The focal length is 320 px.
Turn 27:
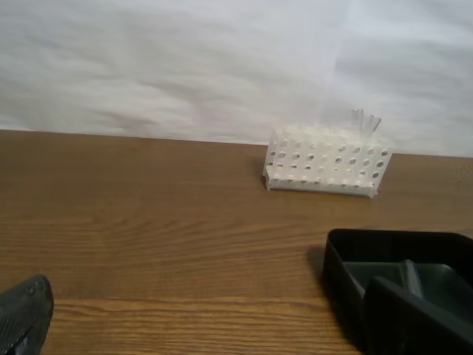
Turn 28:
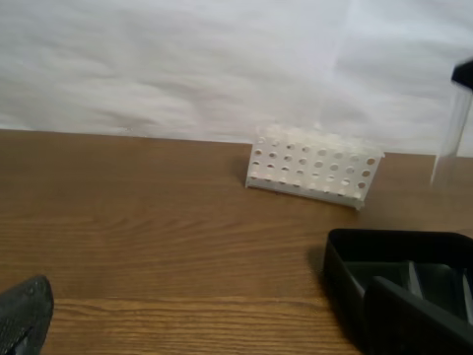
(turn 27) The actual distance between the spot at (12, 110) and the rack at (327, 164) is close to 56.7 cm.
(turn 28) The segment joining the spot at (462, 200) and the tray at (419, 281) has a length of 27.2 cm.
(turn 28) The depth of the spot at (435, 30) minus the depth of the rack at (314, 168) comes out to 10.4 cm.
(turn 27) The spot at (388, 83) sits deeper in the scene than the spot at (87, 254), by 30.6 cm.
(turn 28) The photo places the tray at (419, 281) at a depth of 37.5 cm.
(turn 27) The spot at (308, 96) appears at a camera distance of 62.4 cm.
